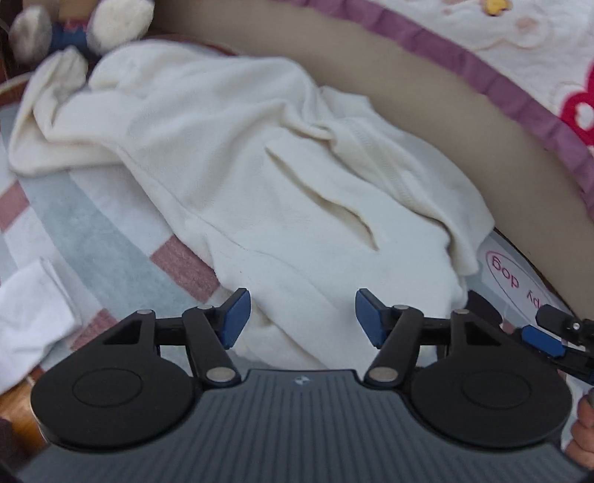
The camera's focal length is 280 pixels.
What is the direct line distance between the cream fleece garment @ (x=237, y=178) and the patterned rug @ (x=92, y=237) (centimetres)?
about 16 centimetres
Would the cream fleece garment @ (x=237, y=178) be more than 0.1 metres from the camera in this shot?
yes
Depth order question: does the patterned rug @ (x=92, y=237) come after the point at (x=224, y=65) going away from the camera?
no
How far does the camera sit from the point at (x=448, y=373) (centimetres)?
about 6 centimetres
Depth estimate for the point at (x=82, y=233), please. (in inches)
about 9 inches
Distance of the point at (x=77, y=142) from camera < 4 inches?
no
